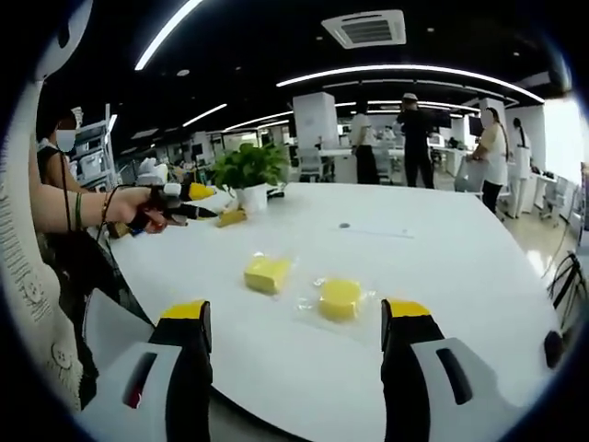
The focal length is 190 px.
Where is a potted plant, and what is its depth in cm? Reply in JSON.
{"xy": [244, 170], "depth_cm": 74.1}
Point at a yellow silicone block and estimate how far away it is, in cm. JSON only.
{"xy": [340, 294], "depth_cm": 33.7}
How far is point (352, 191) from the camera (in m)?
1.035
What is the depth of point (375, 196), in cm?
92.1
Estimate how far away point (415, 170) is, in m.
2.413
